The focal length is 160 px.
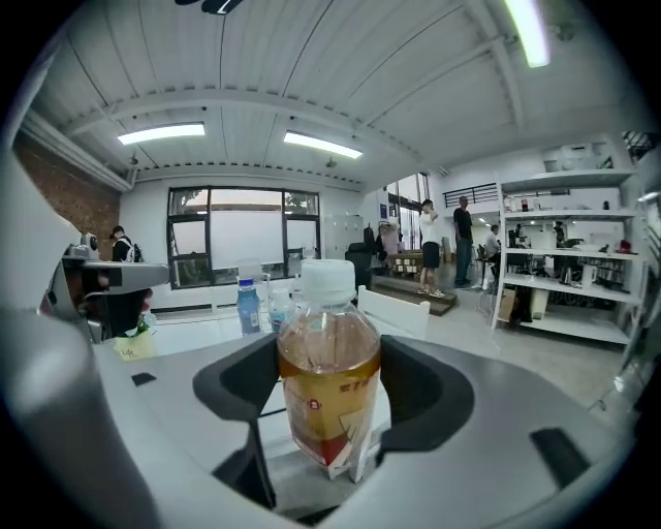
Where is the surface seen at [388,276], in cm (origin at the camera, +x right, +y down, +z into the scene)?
(153.8, 40.5, 394.1)

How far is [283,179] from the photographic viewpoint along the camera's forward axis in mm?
3363

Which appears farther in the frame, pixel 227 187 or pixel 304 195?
pixel 304 195

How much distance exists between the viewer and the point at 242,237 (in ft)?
10.580

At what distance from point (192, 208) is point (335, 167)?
129.93 inches

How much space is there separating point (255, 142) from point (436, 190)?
682.0 centimetres

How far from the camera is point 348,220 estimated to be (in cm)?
361.3

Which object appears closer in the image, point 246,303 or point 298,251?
point 246,303

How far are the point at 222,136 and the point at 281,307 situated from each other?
9.650 ft

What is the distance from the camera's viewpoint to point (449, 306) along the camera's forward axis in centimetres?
213.3

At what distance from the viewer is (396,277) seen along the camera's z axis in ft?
12.324

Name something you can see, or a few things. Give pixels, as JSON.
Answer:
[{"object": "part-full bottle", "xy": [329, 342]}]

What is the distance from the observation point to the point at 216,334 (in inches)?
17.90

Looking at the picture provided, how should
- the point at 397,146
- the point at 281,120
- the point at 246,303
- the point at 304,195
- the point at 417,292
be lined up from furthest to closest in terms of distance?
the point at 304,195, the point at 417,292, the point at 397,146, the point at 281,120, the point at 246,303

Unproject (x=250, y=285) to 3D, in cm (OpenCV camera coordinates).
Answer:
(-22.4, 6.9, 40.7)

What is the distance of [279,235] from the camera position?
362.9 centimetres

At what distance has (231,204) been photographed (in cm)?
305.1

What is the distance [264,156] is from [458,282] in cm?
470.7
